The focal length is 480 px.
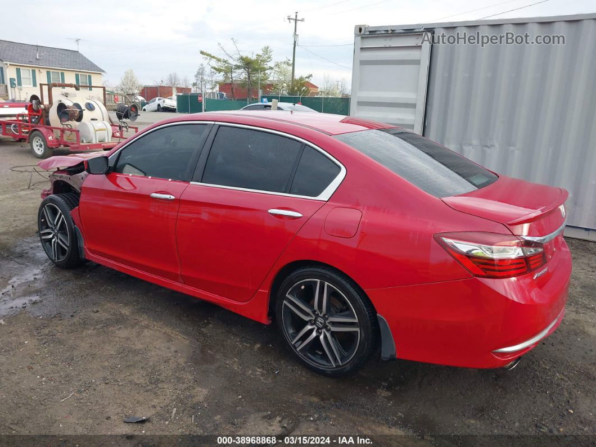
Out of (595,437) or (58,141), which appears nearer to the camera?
(595,437)

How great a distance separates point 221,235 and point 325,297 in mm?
872

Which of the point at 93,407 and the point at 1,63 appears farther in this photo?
the point at 1,63

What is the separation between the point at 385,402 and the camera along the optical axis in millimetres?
2941

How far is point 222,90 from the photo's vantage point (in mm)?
50500

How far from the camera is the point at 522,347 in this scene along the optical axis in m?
2.55

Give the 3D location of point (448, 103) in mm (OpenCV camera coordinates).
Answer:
(2063, -1636, 6594)

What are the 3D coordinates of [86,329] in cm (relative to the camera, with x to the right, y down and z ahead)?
(-165, 82, 376)

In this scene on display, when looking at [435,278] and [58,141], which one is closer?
[435,278]

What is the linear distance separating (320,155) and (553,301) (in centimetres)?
159

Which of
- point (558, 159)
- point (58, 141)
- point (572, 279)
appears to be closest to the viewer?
point (572, 279)

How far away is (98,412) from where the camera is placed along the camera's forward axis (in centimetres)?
280

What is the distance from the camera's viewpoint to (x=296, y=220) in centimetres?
300

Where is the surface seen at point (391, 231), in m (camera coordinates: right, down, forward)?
(0.52, 0.05, 2.67)

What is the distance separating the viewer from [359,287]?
2.87 m

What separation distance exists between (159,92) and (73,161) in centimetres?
6129

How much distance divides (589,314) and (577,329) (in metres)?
0.35

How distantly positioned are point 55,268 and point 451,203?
4.13m

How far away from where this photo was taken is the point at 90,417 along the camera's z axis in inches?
109

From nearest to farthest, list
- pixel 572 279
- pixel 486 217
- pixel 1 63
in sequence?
pixel 486 217
pixel 572 279
pixel 1 63

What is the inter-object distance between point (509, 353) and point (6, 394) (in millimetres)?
2929

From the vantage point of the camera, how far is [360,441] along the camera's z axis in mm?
2613

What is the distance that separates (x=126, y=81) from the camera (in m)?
69.6
